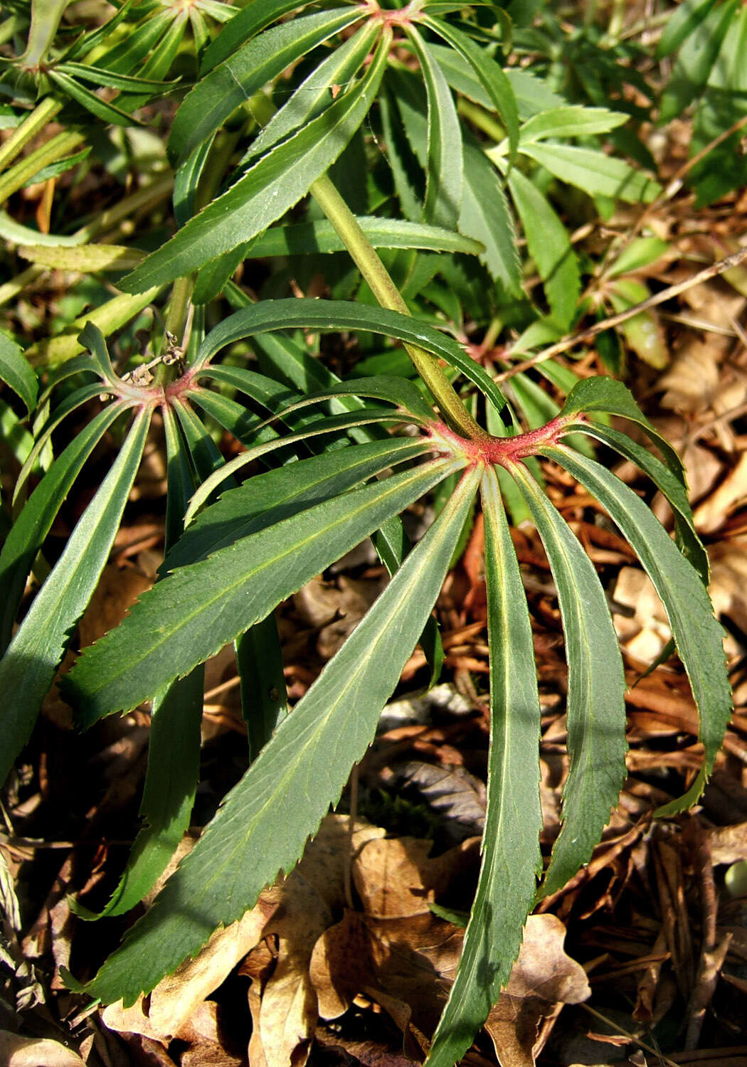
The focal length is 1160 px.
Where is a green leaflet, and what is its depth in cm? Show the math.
Location: (290, 776)
Opposite edges: (128, 1002), (474, 473)
Span in the image = √((474 − 128)² + (1002 − 473)²) = 632 px
Actual span ≈ 11.5 cm
Depth = focal length × actual span ÷ span in the image = 1160 × 11.5 ÷ 632 = 21.1 cm
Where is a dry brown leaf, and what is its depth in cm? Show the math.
Location: (189, 983)
Opposite edges: (125, 1032), (266, 917)
Span in the image = √((266 − 125)² + (1032 − 917)²) = 182 px
Actual span ≈ 4.1 cm
Depth = focal length × actual span ÷ span in the image = 1160 × 4.1 ÷ 182 = 26.1 cm
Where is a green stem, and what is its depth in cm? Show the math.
Location: (393, 303)
Opposite edges: (318, 179), (472, 437)
Span in the image = √((472 − 318)² + (437 − 179)²) = 300 px
Actual span ≈ 6.6 cm
Depth = focal length × actual span ÷ span in the image = 1160 × 6.6 ÷ 300 = 25.5 cm
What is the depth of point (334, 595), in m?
0.347
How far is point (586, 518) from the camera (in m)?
0.360
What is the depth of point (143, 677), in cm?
21.1
